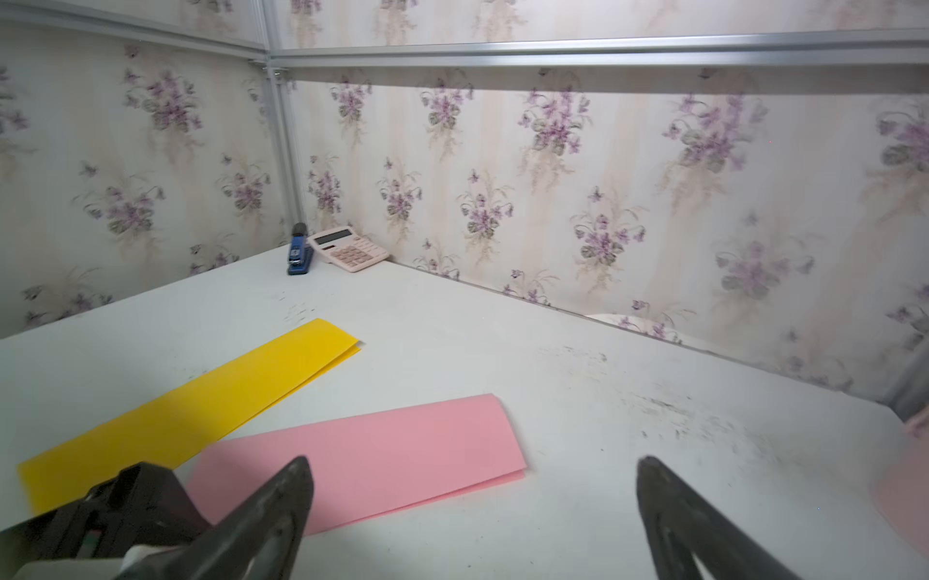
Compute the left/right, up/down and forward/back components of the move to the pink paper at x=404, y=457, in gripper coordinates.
Left by 6.4 cm / down by 19.3 cm / forward by 15.3 cm

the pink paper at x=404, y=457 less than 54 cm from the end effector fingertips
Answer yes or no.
Yes

